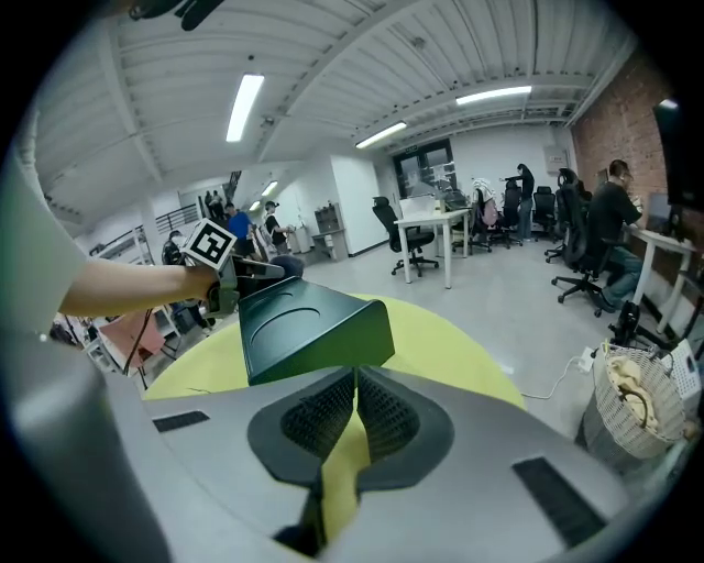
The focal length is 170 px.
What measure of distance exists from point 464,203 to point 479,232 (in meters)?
0.710

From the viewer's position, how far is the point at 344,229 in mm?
3794

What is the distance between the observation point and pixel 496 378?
0.415 feet

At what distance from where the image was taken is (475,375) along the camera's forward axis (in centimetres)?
14.1

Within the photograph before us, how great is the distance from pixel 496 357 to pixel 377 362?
1.107 metres

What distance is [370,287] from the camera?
219.4 centimetres

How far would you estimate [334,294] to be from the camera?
223 millimetres

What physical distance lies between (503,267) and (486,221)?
2.872 feet

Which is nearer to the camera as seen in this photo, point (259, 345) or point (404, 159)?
point (259, 345)

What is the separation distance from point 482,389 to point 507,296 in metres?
1.765

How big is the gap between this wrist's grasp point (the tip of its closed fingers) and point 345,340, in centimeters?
4.0

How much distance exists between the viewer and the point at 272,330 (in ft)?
0.552

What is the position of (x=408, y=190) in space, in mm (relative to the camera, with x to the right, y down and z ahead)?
(1706, -3098, 4868)

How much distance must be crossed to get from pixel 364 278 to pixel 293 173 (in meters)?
4.076

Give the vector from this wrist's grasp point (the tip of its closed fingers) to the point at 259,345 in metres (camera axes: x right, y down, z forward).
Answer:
(-0.088, 0.006, 0.037)

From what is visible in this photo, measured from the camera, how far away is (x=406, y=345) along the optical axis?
214 mm

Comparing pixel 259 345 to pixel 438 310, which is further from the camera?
pixel 438 310

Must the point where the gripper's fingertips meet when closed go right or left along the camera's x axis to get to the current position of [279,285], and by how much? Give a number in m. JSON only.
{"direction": "left", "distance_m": 0.151}

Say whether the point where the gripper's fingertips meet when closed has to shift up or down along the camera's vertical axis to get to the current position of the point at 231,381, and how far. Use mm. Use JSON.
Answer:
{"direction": "down", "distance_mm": 96}

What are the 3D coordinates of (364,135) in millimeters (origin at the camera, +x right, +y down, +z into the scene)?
(197, -3549, 3149)

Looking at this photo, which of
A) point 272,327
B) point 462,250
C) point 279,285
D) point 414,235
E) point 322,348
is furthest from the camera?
point 462,250

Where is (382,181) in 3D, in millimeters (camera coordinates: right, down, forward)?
(765, -3061, 4415)

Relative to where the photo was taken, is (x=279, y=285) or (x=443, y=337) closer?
(x=443, y=337)

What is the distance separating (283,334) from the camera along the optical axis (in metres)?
0.154

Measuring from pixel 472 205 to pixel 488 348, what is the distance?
225.2cm

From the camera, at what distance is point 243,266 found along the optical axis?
0.275 meters

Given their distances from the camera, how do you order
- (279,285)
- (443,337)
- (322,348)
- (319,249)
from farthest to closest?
(319,249), (279,285), (443,337), (322,348)
